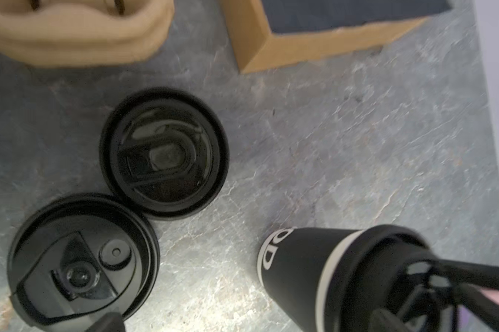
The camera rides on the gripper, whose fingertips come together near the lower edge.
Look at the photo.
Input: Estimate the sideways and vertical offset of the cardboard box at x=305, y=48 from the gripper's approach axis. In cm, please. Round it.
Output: Right: 6 centimeters and up: 9 centimeters.
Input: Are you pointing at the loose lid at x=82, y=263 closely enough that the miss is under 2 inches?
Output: Nope.
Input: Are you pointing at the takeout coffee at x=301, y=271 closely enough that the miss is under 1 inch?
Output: Nope.
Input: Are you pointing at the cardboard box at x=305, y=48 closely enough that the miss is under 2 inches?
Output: Nope.
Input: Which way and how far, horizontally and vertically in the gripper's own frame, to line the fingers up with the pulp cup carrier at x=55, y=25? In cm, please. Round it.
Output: Left: 9 centimeters and up: 10 centimeters.
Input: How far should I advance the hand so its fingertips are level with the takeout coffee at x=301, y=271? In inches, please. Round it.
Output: 2 inches.
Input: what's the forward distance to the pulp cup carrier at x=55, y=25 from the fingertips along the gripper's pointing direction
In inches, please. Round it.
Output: 3 inches.
